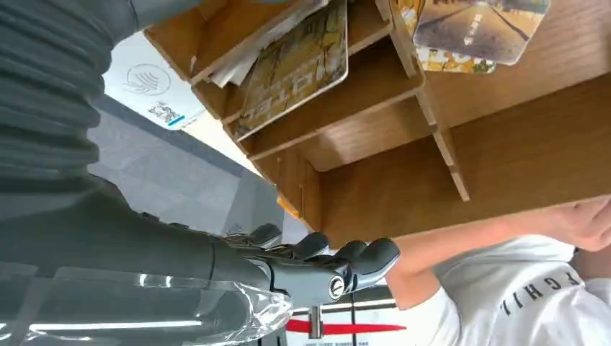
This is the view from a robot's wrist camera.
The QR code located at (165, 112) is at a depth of 25.4 cm.
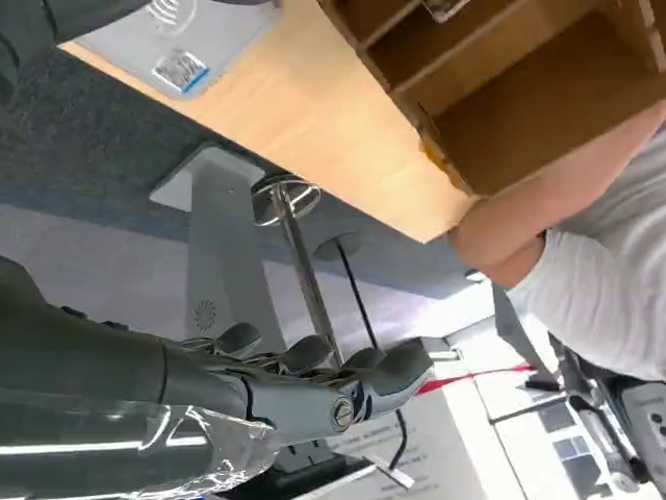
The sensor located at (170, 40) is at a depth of 22.1 cm.
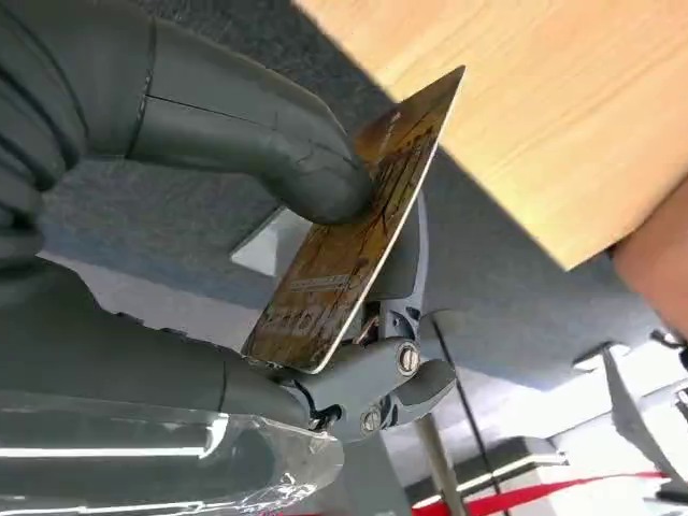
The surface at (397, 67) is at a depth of 27.4 cm.
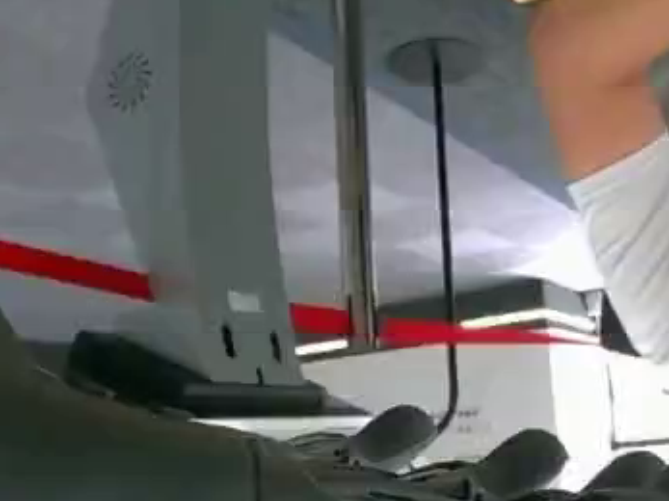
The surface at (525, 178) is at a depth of 348.9 cm.
